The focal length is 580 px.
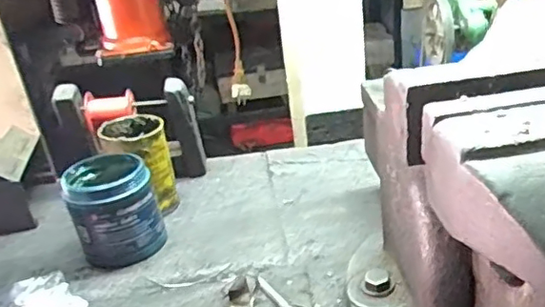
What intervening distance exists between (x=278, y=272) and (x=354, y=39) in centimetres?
50.6

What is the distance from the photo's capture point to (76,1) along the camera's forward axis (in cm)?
117.1

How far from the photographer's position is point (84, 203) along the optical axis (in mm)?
646

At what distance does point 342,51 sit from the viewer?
1041 millimetres

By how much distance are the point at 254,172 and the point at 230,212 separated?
4.03 inches

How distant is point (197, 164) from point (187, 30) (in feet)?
1.323

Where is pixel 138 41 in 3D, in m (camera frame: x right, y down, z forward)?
(-0.222, -0.188, 1.060)

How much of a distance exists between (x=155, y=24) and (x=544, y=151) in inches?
36.76

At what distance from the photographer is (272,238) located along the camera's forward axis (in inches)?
27.40

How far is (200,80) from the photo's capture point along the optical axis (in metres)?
1.282

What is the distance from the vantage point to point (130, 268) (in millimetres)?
690

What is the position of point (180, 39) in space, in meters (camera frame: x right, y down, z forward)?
(-0.168, -0.214, 1.176)

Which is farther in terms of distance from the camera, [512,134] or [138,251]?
[138,251]

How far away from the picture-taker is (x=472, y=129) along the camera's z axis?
270mm

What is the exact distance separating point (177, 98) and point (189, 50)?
0.435 m

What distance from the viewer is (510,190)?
0.244m

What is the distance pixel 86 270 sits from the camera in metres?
0.693

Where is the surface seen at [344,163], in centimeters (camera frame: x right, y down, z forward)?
(11.1, 1.7, 86.6)

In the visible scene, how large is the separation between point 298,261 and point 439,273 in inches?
10.88

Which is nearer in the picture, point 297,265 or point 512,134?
point 512,134
